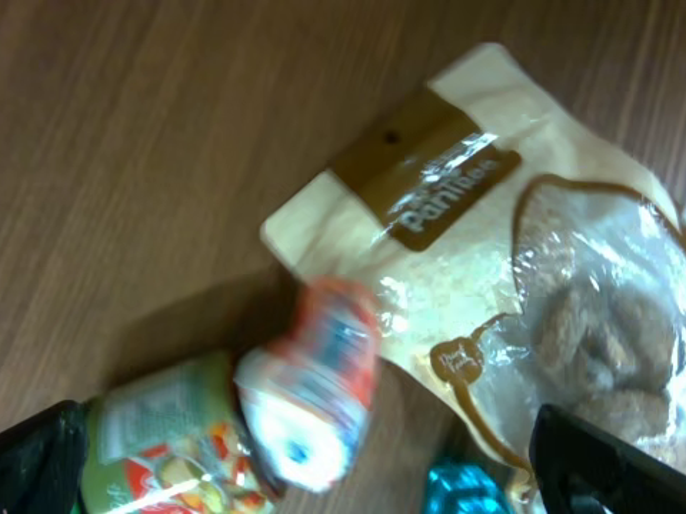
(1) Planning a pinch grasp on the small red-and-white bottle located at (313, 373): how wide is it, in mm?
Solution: about 51 millimetres
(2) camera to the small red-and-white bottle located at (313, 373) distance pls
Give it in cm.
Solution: about 16.3 centimetres
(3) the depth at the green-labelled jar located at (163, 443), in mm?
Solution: about 160 millimetres
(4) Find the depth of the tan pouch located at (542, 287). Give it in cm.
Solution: about 20.0 centimetres
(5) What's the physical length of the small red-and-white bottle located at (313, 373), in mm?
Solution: about 78 millimetres
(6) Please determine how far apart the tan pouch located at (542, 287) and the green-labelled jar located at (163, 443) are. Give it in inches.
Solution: about 6.5 inches
